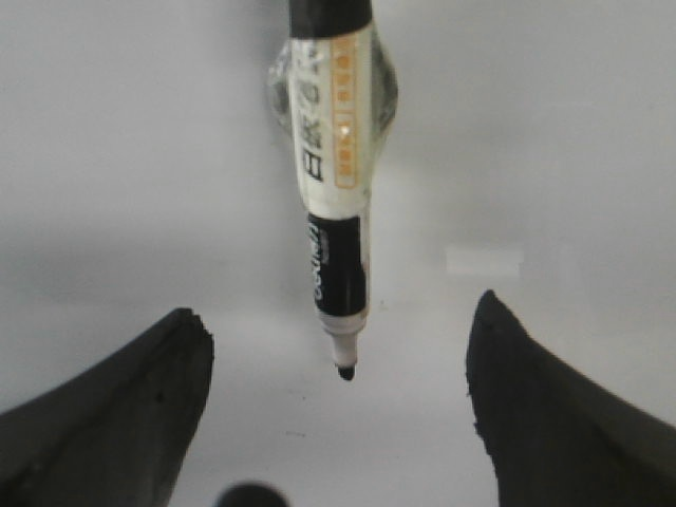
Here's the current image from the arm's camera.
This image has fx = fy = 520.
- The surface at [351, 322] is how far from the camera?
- I'd estimate 13.6 cm.
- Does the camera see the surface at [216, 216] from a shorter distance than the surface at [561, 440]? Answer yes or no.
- no
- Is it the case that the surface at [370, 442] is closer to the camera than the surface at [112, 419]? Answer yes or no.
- no
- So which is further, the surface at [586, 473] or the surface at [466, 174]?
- The surface at [466, 174] is the farther one.
